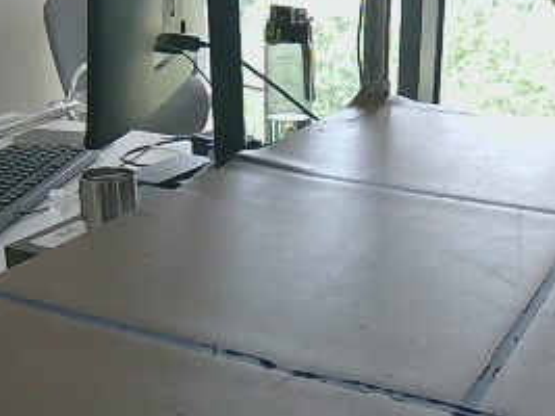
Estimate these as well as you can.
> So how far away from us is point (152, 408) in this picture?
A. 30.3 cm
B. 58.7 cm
B. 58.7 cm
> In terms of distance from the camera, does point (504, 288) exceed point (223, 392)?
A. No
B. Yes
B. Yes
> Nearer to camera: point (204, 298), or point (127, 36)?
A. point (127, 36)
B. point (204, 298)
B. point (204, 298)
